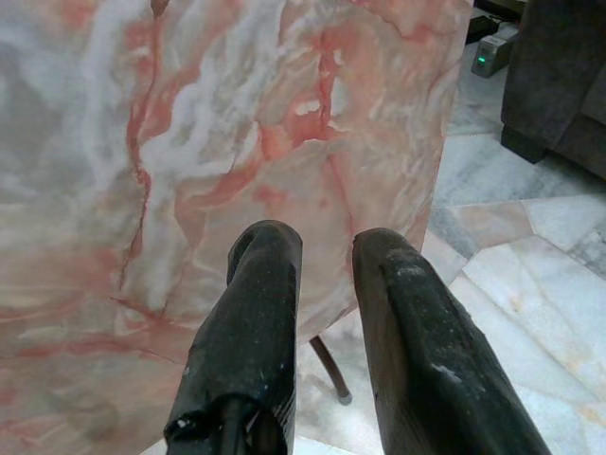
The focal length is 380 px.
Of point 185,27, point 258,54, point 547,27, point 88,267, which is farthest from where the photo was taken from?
point 547,27

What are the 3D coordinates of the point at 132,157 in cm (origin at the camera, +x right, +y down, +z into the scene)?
(-11.1, -4.0, 26.1)

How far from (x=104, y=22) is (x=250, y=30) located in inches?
3.42

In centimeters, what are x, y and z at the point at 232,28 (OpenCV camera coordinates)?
(-4.1, -11.9, 24.5)

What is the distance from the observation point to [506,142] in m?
1.139

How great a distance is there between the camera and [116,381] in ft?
1.337

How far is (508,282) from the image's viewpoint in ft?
2.939

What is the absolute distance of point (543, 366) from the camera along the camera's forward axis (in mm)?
780

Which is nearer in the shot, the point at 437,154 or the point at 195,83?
the point at 195,83

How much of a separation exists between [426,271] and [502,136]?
4.070 ft

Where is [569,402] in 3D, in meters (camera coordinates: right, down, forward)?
(0.525, 0.357, 0.738)

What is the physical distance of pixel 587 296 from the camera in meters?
0.859

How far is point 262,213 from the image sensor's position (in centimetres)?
36.7

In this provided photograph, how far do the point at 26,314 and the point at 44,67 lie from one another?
19.0cm

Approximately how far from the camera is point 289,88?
29.6 centimetres

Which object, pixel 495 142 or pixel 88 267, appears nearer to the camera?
pixel 88 267

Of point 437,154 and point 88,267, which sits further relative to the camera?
point 437,154

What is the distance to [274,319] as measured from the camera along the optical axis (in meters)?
0.060

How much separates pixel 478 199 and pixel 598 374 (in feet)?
1.556

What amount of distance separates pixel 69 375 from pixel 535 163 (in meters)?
1.205

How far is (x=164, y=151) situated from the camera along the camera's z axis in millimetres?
271

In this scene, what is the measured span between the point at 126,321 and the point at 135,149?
0.595 ft

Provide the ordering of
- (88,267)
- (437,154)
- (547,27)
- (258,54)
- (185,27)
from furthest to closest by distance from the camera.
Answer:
(547,27) > (437,154) > (88,267) > (258,54) > (185,27)
